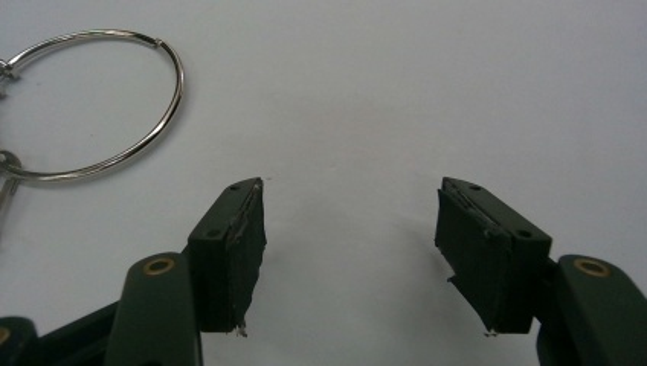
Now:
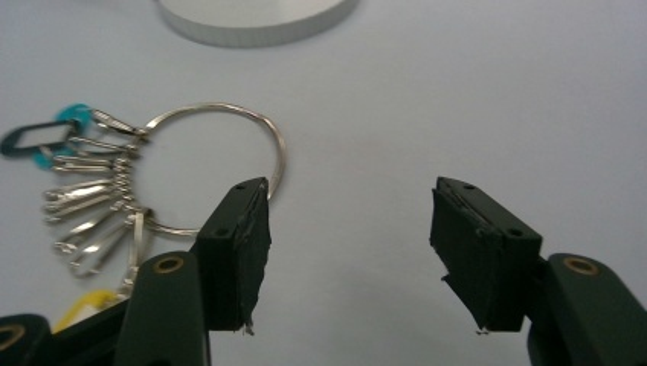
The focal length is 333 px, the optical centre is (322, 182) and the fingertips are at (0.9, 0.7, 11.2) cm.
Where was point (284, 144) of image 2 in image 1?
[185, 71]
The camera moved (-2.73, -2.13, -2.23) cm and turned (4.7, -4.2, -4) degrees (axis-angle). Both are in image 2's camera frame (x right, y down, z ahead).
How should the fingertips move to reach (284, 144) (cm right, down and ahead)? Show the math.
In image 1: (185, 71)
Lens distortion: small
Corrected for the turn = (185, 71) rotated by (-4.7, 4.2, 4) degrees = (222, 95)
Parallax in x = 222 − 284 = -62 px
Pixels from centre = 222 − 322 = -100 px
Depth = (focal length × move right − pixels from centre × move ahead) / parallax = (333 × (-2.73) − (-100) × (-2.23)) / (-62) = (-909.09 − 223) / (-62) = -1132.09 / (-62) = 18.3 cm
Right of the camera = (x − centre x) × depth / focal length = (284 − 322) × 18.3 / 333 = -2.1 cm
Down from the camera = (y − centre y) × depth / focal length = (144 − 182) × 18.3 / 333 = -2.1 cm
From the fingertips = (right, down, depth) − fingertips = (-2.1, -2.1, 18.3) − (0.9, 0.7, 11.2) = (-3.0, -2.8, 7.1) cm
Between the fingers? no
